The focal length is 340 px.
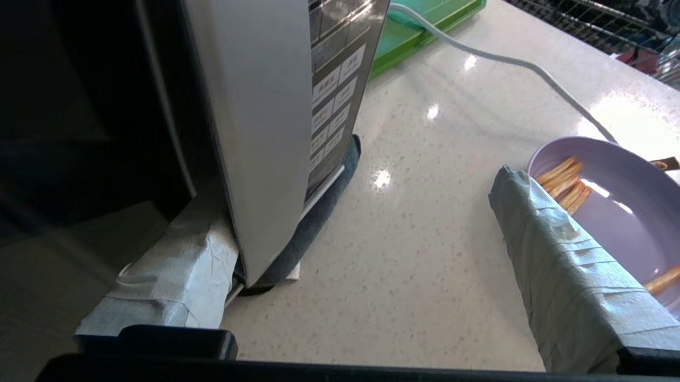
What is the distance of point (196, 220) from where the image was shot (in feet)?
0.31

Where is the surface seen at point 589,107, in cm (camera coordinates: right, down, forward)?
(32.4, -11.2, 44.3)

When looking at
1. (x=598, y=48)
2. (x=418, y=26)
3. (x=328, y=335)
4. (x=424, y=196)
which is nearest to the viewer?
(x=328, y=335)

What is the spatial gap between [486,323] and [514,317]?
2.9cm

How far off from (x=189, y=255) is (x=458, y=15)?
0.49 meters

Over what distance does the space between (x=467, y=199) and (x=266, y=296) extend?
0.667 feet

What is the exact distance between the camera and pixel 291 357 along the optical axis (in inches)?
9.23

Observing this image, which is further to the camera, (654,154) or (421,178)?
(654,154)

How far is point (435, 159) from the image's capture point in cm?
34.5

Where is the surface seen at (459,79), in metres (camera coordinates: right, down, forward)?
(0.145, -0.138, 0.417)

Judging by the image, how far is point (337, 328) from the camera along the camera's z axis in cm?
24.3

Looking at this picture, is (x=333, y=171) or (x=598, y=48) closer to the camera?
(x=333, y=171)

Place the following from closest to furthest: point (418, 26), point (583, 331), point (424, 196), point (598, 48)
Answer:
1. point (583, 331)
2. point (424, 196)
3. point (418, 26)
4. point (598, 48)

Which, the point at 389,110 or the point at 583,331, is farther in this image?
the point at 389,110

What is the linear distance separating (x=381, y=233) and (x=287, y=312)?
0.327 ft

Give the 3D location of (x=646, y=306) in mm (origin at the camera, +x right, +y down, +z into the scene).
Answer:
(64, 24, 71)

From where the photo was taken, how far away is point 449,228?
1.008 feet

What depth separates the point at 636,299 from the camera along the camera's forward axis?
0.238 feet

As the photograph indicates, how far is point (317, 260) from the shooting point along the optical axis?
27.1 centimetres

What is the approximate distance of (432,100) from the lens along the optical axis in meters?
0.39

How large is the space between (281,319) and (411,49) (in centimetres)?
33.2

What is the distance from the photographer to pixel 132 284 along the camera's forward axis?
0.241 ft

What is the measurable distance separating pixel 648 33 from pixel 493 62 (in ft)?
2.10
